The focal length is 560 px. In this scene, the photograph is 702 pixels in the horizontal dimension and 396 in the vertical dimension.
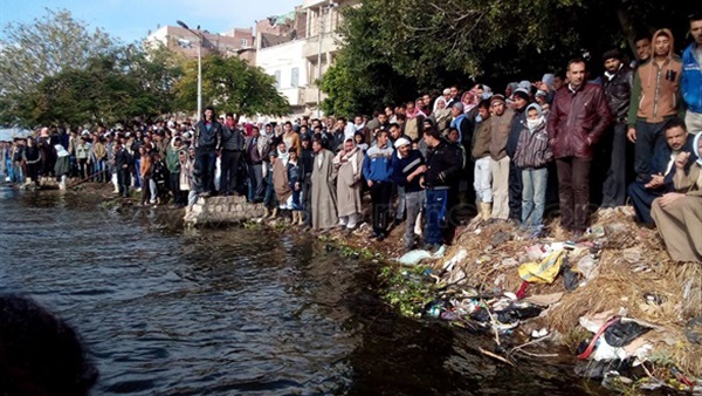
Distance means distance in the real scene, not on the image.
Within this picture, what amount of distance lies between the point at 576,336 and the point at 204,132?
971cm

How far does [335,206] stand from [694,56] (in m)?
7.23

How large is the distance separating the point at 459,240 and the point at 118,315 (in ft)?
16.1

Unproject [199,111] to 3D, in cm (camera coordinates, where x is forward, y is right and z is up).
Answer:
(3019, -821, 466)

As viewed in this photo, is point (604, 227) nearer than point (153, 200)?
Yes

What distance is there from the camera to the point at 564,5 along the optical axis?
7152mm

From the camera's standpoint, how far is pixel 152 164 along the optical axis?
16.6 meters

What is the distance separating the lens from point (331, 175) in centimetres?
1182

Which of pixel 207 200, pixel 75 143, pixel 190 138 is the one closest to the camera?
pixel 207 200

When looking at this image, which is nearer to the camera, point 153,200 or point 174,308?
point 174,308

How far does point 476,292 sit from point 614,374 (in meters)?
2.42

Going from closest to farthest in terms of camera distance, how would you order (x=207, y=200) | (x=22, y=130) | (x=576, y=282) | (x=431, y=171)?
1. (x=576, y=282)
2. (x=431, y=171)
3. (x=207, y=200)
4. (x=22, y=130)

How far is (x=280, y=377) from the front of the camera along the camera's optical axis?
4648 millimetres

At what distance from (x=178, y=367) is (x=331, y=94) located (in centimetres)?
1918

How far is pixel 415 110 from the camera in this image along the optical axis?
11789 mm

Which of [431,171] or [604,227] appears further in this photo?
[431,171]

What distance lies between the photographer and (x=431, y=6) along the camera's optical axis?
1042 cm

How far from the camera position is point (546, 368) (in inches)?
193

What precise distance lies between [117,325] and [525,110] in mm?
6121

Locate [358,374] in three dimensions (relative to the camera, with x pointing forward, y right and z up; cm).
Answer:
(475, 6, -150)

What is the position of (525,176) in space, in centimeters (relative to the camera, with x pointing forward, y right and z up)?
(796, 250, 31)

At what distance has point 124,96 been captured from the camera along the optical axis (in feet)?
98.1

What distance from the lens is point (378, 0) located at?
10641 millimetres
